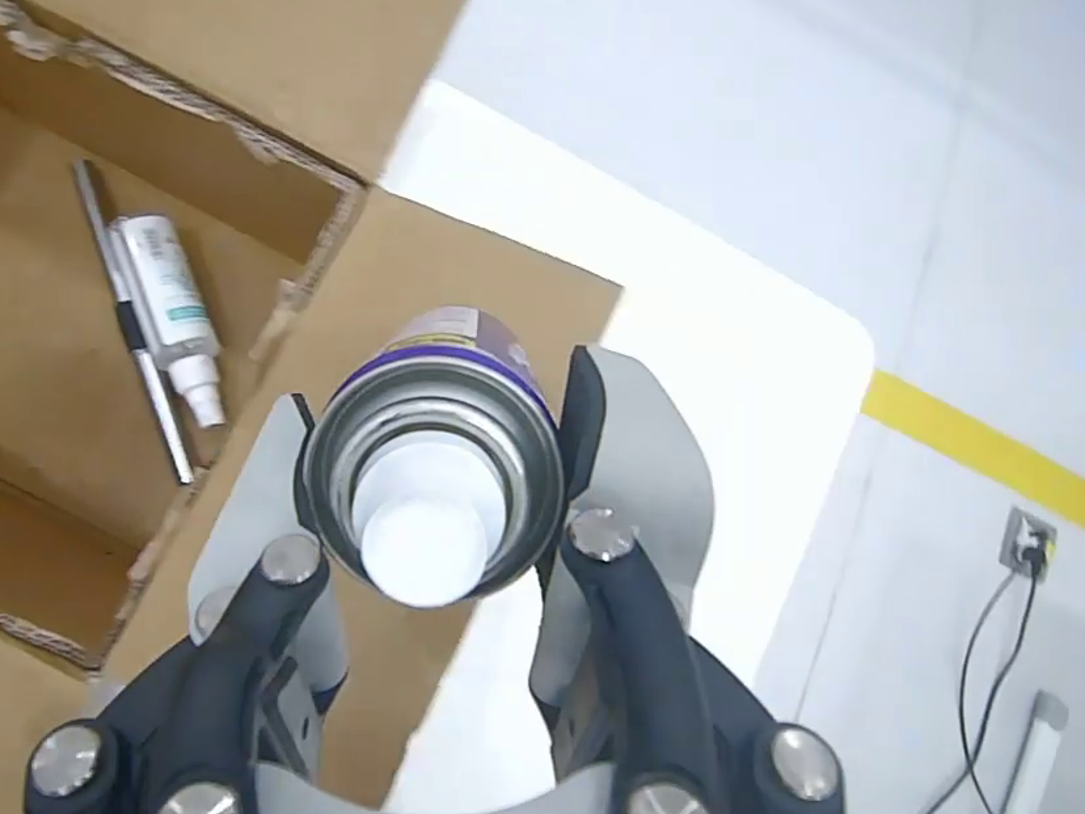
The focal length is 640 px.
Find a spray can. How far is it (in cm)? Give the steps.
Pixel: (430, 431)
Endpoints: (341, 564), (535, 382)
Size in the image = √((535 - 341)² + (564 - 382)²) = 266 px
Physical size ≈ 4.2 cm
Distance = focal length × physical size / size in the image = 640 × 4.2 / 266 = 10.1 cm
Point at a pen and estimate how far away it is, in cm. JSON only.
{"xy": [148, 362], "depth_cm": 39.5}
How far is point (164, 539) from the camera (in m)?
0.26
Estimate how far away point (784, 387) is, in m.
0.47
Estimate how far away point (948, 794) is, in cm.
104.5
